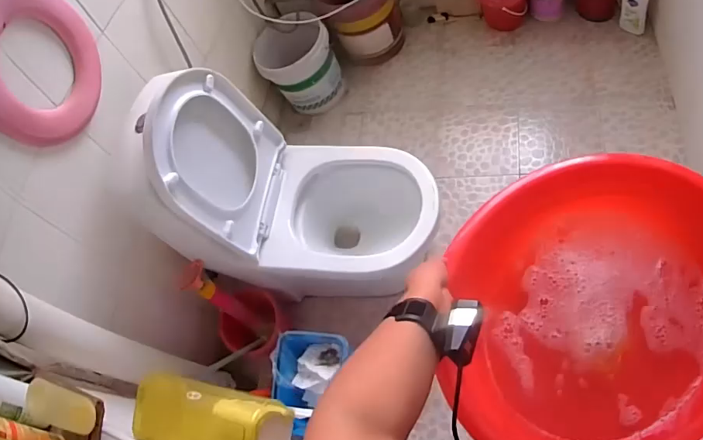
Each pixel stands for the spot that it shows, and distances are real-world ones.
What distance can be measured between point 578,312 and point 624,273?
94 millimetres

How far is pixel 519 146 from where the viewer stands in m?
1.566

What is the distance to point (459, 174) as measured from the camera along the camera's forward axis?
160.4cm

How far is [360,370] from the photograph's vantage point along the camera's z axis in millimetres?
397

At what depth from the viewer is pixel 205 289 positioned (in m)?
1.308

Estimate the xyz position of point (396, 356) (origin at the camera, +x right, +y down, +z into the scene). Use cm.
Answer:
(3.7, 12.3, 41.3)

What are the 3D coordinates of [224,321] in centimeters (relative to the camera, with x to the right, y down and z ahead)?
(-41.9, 34.1, 150.3)

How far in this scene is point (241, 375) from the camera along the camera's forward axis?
161.9 cm

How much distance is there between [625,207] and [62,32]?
1.213 m

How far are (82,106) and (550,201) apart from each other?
106.4cm

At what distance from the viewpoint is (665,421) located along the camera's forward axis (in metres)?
0.537

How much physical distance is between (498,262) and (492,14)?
1.422 meters

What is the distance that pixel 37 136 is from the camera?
36.08 inches

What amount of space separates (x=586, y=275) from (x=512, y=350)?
16.2cm

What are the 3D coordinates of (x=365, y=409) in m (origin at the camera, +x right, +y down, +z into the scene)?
(0.006, 0.155, 0.365)

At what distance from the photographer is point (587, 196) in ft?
2.211

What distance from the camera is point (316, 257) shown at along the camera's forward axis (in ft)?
4.199
